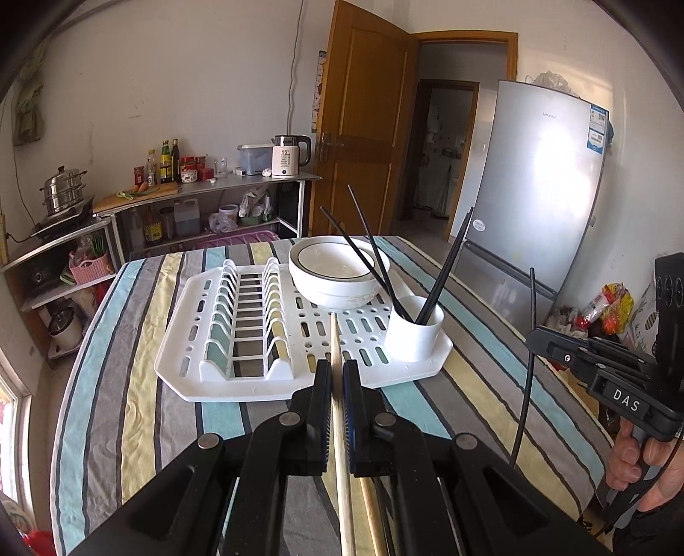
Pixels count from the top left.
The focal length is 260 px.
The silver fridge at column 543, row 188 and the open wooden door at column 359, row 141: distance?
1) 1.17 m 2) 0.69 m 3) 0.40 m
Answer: 1
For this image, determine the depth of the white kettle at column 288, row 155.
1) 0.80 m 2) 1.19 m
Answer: 2
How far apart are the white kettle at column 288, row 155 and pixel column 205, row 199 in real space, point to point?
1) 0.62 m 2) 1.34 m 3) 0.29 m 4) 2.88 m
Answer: 1
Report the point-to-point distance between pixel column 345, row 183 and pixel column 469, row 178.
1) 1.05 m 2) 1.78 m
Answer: 2
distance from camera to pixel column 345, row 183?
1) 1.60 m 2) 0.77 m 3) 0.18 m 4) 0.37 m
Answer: 1
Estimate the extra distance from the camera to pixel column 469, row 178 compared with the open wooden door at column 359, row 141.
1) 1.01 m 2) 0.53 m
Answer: 1
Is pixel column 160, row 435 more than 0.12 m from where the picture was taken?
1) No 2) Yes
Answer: 2
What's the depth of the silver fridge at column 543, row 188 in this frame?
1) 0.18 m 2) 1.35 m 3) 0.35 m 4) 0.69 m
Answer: 4
